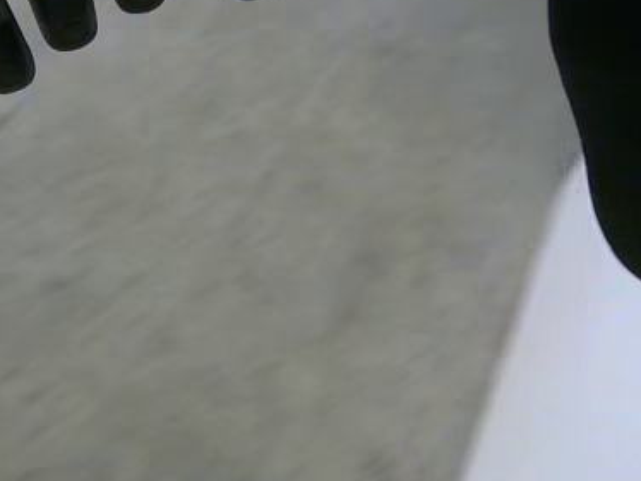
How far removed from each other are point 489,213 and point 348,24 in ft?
1.031

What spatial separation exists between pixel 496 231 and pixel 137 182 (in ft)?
1.297

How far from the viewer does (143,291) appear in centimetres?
61.7

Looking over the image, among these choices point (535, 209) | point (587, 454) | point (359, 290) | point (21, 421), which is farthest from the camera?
point (535, 209)

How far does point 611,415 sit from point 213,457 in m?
0.308

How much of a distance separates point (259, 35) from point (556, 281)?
454 millimetres

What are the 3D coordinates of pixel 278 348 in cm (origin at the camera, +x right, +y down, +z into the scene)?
(-4.0, 10.0, 62.5)

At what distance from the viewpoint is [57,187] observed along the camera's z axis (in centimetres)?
64.7

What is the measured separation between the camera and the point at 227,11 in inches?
33.07

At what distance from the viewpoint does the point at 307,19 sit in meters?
0.869

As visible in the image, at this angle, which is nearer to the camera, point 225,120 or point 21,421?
point 21,421

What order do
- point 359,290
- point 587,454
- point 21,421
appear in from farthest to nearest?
point 359,290
point 21,421
point 587,454

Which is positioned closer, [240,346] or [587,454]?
[587,454]

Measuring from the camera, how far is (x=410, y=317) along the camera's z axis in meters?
0.680

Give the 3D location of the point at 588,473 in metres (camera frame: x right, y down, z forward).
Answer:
(0.154, 0.135, 0.405)

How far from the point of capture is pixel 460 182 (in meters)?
0.792

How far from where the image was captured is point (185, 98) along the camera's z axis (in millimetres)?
749

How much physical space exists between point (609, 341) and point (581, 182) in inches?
13.01

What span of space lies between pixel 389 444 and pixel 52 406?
293 millimetres

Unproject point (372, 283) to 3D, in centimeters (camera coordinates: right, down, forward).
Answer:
(5.1, 4.3, 69.0)

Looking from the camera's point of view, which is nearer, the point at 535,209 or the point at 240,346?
the point at 240,346

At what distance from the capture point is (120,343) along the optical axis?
1.921ft

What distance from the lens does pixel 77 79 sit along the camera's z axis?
28.45 inches
